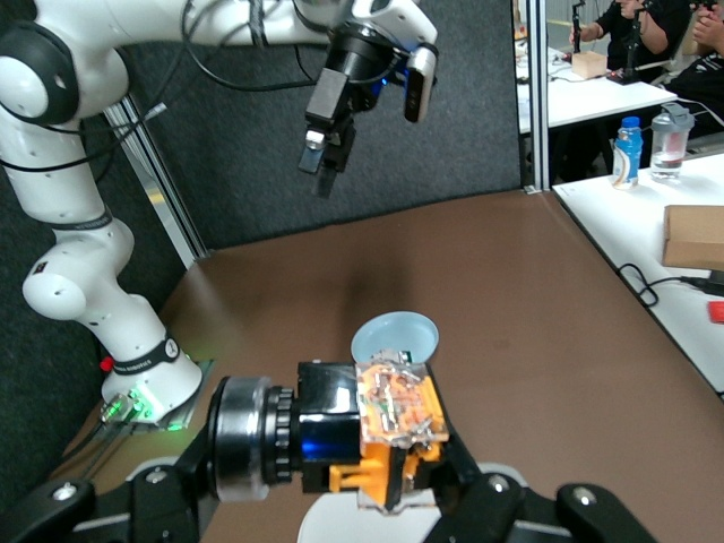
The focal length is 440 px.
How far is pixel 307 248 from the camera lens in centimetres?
141.5

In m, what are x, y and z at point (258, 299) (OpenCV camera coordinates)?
(-0.296, 0.071, 1.220)

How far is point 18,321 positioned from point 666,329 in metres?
1.264

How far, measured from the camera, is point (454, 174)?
144.4 cm

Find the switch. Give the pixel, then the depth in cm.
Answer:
[373,434], 11.7 cm

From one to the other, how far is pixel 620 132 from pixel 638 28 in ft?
4.869

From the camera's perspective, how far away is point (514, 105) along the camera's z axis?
1.329m

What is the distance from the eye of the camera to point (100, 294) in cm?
76.1

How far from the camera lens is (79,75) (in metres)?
0.594

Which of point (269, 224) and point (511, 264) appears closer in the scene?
point (511, 264)

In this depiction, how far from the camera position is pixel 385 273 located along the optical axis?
1183mm

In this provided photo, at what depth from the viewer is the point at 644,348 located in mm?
778

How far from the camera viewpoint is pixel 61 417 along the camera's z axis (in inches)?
36.46

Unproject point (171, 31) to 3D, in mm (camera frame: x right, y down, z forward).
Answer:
(-257, -323, 576)

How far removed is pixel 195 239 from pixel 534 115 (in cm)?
116.0

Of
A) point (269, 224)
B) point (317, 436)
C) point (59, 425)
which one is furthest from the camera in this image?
point (269, 224)

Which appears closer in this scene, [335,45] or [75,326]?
[335,45]

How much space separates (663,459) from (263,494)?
69.0 centimetres
